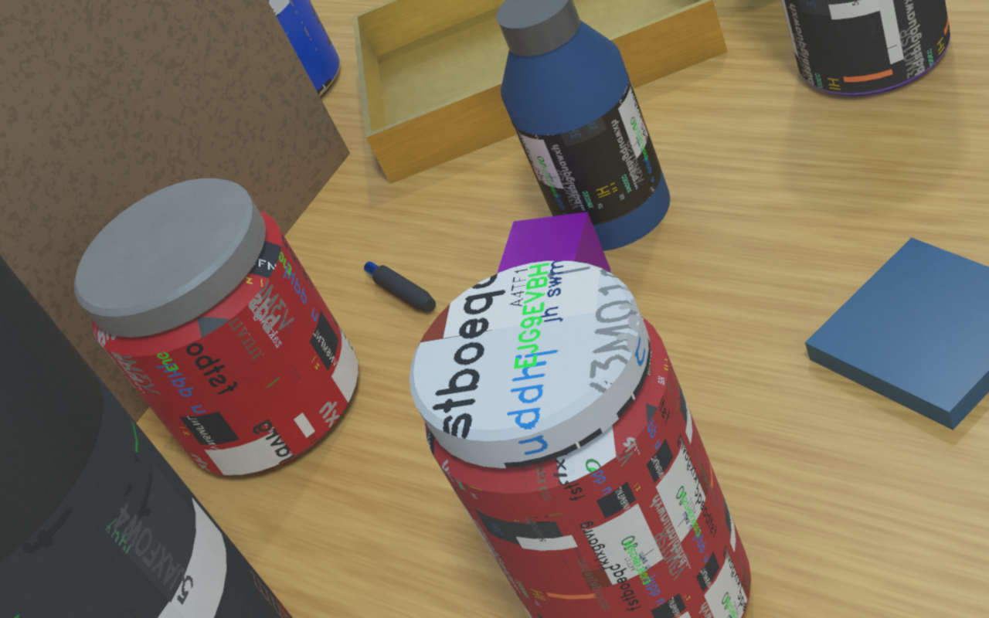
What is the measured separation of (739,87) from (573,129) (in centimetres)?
12.6

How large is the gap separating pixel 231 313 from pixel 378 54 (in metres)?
0.30

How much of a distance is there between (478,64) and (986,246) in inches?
11.95

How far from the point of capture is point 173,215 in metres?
0.52

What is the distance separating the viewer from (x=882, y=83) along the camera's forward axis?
1.873 ft

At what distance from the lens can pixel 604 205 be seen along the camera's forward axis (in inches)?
21.77

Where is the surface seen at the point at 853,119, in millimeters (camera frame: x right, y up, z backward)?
(153, 81, -574)

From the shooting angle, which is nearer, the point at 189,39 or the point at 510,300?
the point at 510,300

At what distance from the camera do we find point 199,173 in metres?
0.61

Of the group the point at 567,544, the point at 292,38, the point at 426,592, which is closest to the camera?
the point at 567,544

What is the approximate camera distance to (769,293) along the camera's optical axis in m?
0.52

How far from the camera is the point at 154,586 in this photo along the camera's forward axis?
358 mm

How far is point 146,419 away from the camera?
1.968ft

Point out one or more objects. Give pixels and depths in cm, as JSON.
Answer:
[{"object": "jar", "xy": [217, 326], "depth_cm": 49.4}]

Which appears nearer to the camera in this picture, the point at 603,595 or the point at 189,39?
the point at 603,595

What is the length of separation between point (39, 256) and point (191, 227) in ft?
0.26

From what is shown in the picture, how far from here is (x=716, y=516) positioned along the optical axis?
39.2 cm

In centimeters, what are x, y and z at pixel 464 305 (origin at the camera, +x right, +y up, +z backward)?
(-0.8, 0.1, -37.8)
